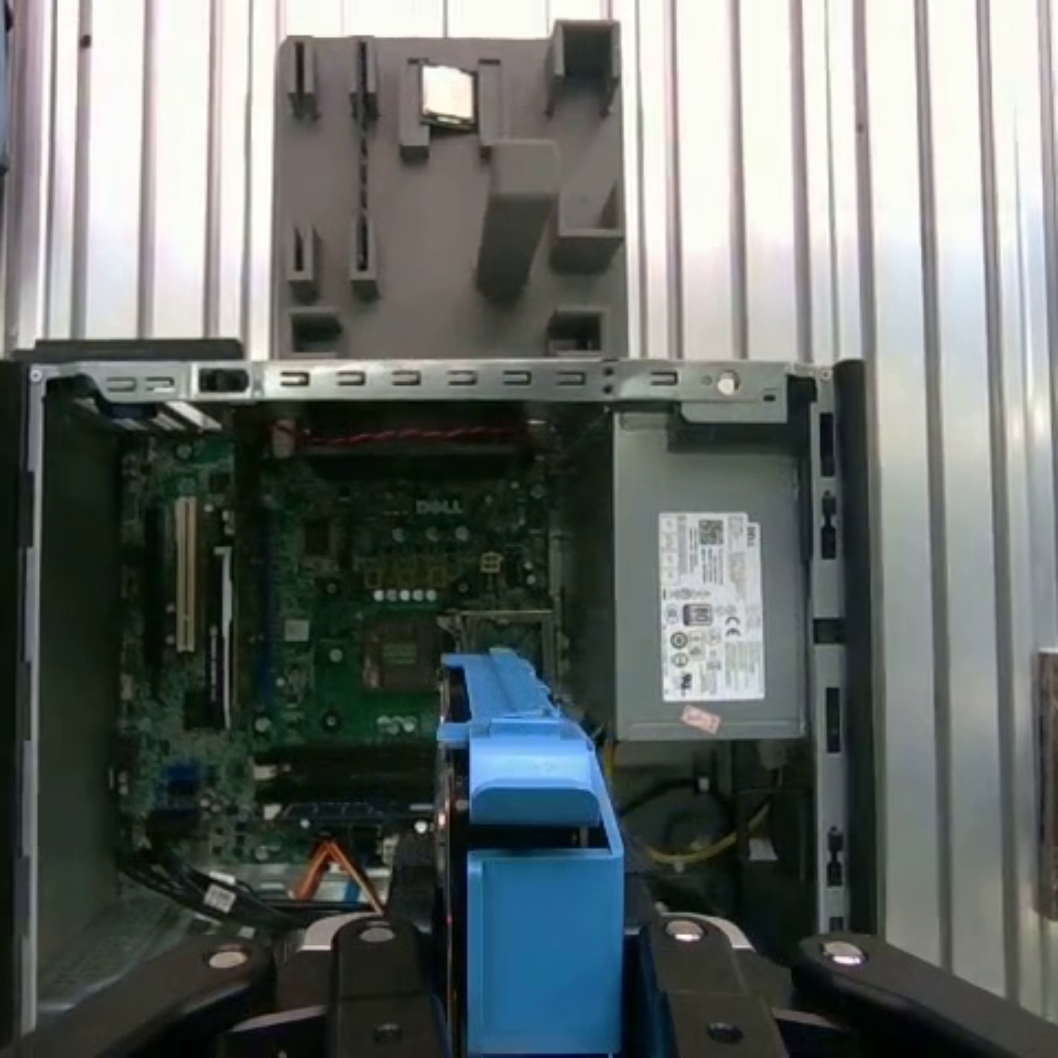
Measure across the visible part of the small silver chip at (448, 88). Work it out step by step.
Real size ≈ 3.6 cm
Edge pixels: (448, 67), (448, 126)
Size in the image = 126 - 67 = 59 px
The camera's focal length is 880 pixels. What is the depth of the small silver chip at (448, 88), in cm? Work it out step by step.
Depth = focal length * real size / size in the image = 880 * 3.6 / 59 = 53.7 cm
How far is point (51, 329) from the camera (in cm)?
52.0
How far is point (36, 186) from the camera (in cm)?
52.4
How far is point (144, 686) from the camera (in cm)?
49.1
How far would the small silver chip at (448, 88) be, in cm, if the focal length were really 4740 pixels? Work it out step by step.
Depth = focal length * real size / size in the image = 4740 * 3.6 / 59 = 289.2 cm
